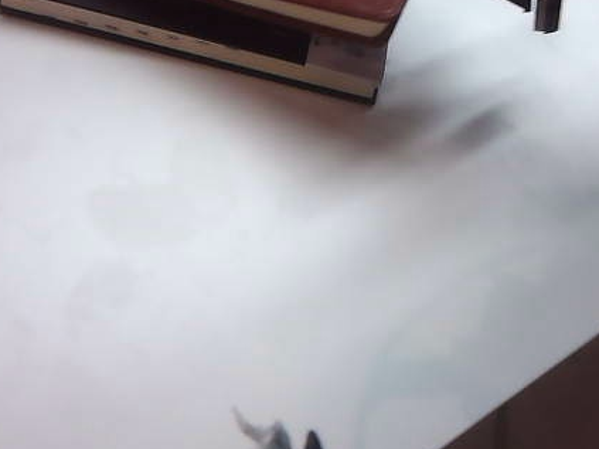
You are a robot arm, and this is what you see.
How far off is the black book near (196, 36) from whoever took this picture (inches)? Roughly 15.9 inches from the viewpoint.
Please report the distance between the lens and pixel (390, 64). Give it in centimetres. 45.0 centimetres from the camera.
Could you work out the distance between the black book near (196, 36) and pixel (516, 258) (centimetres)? Around 24.3 centimetres, point to point.
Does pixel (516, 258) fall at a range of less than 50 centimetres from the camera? yes
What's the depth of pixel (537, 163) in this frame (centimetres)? 42.9 centimetres from the camera.
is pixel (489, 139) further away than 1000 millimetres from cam no
